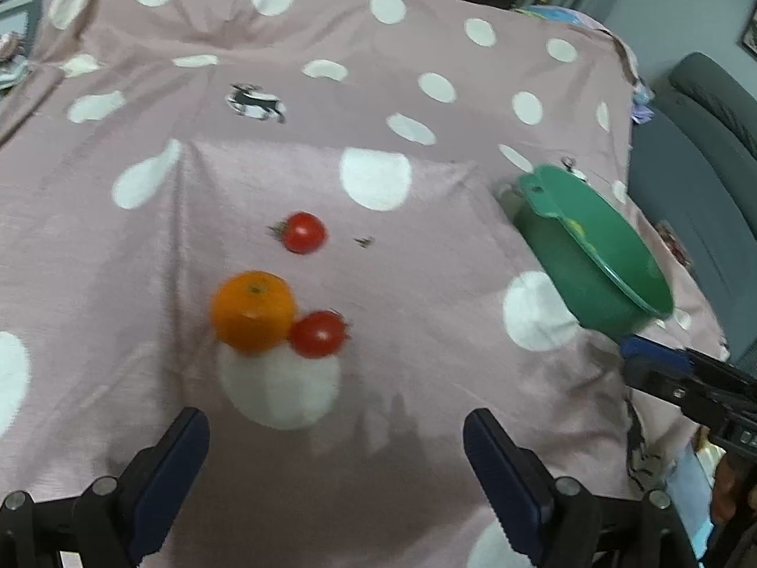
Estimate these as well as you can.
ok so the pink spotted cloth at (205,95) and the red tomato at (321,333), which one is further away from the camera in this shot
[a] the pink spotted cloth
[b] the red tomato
[a]

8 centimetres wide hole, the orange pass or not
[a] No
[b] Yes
[b]

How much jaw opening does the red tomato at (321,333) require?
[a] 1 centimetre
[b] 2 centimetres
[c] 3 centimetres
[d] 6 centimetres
[c]

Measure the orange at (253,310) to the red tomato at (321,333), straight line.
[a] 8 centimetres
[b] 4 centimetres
[b]

